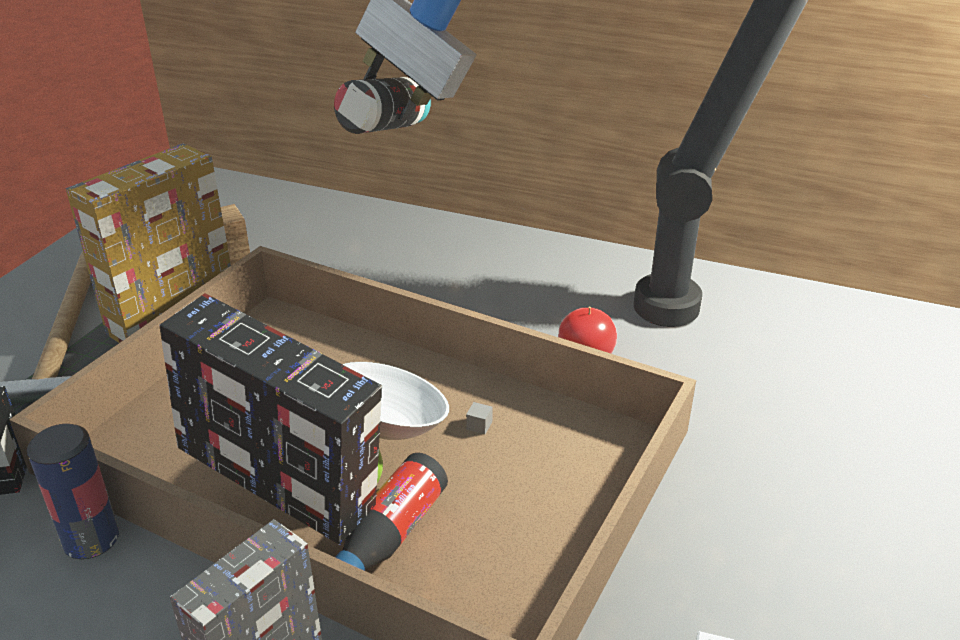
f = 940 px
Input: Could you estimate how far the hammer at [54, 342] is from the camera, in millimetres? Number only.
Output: 1155
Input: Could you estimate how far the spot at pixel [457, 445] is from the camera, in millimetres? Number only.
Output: 1039
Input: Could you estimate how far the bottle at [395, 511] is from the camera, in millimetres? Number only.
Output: 894
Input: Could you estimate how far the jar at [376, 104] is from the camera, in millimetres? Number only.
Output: 1097
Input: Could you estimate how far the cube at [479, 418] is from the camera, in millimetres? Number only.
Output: 1043
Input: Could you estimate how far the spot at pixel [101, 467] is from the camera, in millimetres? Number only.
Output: 918
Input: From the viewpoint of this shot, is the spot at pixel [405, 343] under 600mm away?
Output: No
